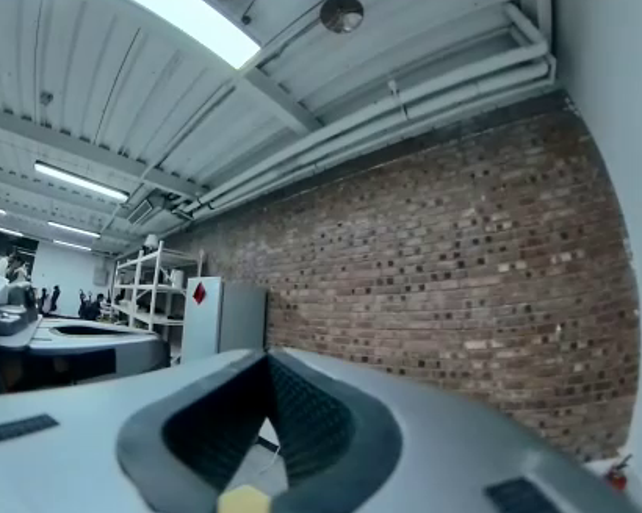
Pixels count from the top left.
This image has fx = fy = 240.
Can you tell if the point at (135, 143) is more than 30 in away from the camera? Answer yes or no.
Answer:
yes
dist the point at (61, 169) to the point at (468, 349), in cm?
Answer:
376.9 cm
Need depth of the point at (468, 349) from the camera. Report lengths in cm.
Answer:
123.8 cm
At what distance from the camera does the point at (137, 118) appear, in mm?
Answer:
1426 mm
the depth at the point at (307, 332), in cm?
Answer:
180.5 cm
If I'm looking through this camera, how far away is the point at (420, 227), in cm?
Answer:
149.3 cm
